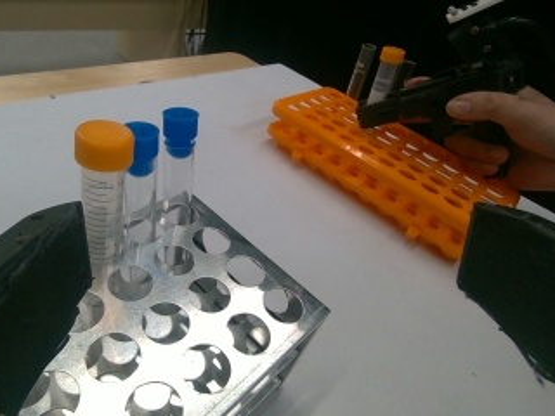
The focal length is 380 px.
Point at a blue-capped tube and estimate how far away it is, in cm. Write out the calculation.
Pixel: (141, 188)
Edges: (140, 254), (143, 122)
Size in the image = sqrt((143 - 140)^2 + (254 - 122)^2) = 132 px
Real size ≈ 5.9 cm
Depth = focal length * real size / size in the image = 380 * 5.9 / 132 = 17.0 cm
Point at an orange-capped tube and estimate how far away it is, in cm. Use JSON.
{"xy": [104, 137], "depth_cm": 13.4}
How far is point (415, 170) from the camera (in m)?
0.366
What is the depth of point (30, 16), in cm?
139.6
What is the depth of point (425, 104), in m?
0.342
